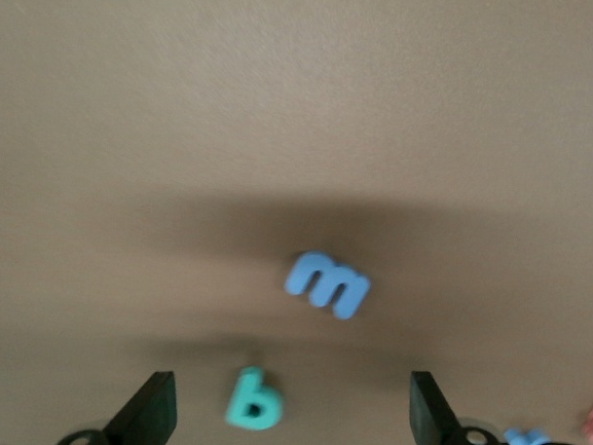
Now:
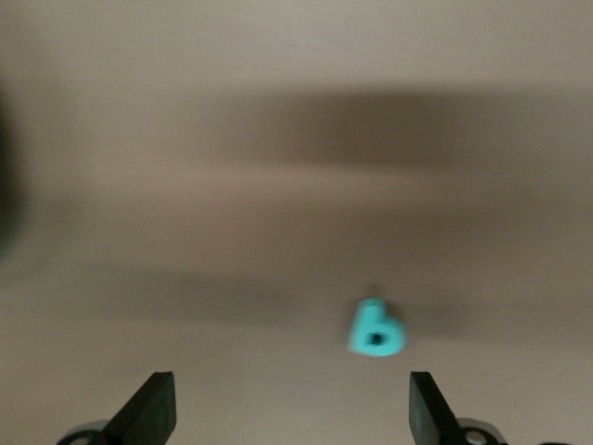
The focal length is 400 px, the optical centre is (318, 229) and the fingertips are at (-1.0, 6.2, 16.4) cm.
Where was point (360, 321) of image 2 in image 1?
[239, 390]
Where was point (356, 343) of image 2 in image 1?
[233, 414]
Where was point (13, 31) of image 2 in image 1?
out of view
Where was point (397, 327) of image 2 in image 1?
[275, 398]
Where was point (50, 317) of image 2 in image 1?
out of view
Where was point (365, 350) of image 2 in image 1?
[242, 423]
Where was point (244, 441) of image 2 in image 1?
out of view
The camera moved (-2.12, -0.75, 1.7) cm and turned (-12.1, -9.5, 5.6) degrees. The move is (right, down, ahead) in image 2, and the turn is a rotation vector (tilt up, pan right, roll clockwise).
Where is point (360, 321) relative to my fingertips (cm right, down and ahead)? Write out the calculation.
In image 1: (239, 390)
Lens distortion: small
Without the rotation = (239, 390) rotated by (12.1, 9.5, -5.6) degrees = (320, 300)
Shift in x = 320 − 360 = -40 px
Pixels from centre = 320 − 318 = 2 px
Depth = (focal length × move right − pixels from centre × move ahead) ÷ shift = (400 × (-2.12) − 2 × 1.7) ÷ (-40) = (-848 − 3.4) ÷ (-40) = -851.4 ÷ (-40) = 21.3 cm
Right of the camera = (x − centre x) × depth ÷ focal length = (360 − 318) × 21.3 ÷ 400 = 2.2 cm
Down from the camera = (y − centre y) × depth ÷ focal length = (321 − 229) × 21.3 ÷ 400 = 4.9 cm
Offset = (right, down, depth) − fingertips = (2.2, 4.9, 21.3) − (-1.0, 6.2, 16.4) = (3.2, -1.3, 4.9) cm
Would closing now pinch that exact spot? no
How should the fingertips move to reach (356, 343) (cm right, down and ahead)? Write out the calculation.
In image 1: (233, 414)
Lens distortion: small
Without the rotation = (233, 414) rotated by (12.1, 9.5, -5.6) degrees = (317, 321)
Shift in x = 317 − 356 = -39 px
Pixels from centre = 317 − 318 = -1 px
Depth = (focal length × move right − pixels from centre × move ahead) ÷ shift = (400 × (-2.12) − (-1) × 1.7) ÷ (-39) = (-848 − (-1.7)) ÷ (-39) = -846.3 ÷ (-39) = 21.7 cm
Right of the camera = (x − centre x) × depth ÷ focal length = (356 − 318) × 21.7 ÷ 400 = 2.1 cm
Down from the camera = (y − centre y) × depth ÷ focal length = (343 − 229) × 21.7 ÷ 400 = 6.2 cm
Offset = (right, down, depth) − fingertips = (2.1, 6.2, 21.7) − (-1.0, 6.2, 16.4) = (3.1, 0.0, 5.3) cm
Would closing now pinch that exact spot? no
